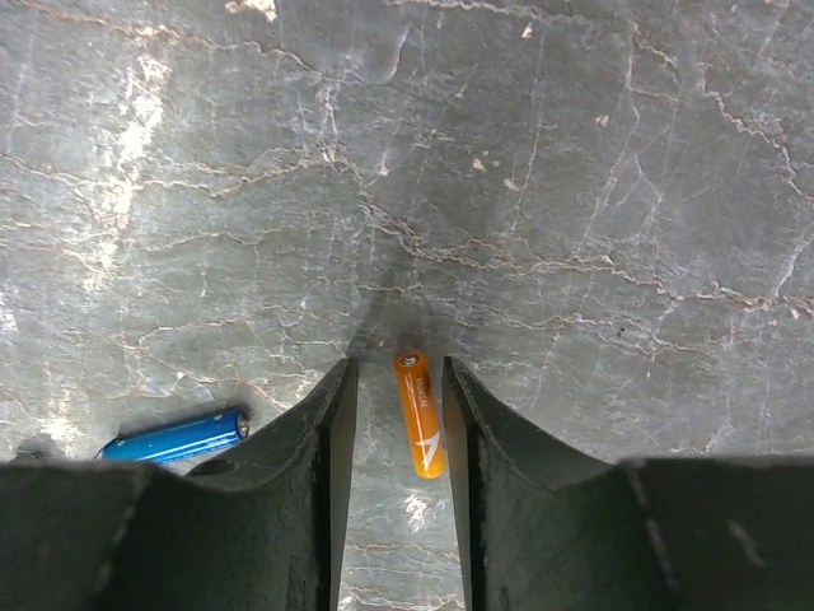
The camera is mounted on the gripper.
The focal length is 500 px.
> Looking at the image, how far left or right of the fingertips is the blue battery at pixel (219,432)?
left by 2.1 inches
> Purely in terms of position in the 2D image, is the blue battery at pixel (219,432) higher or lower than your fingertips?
lower
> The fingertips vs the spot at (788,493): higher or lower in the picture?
higher
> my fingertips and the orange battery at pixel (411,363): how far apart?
0.2 inches
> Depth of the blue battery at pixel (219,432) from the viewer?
5.8 inches
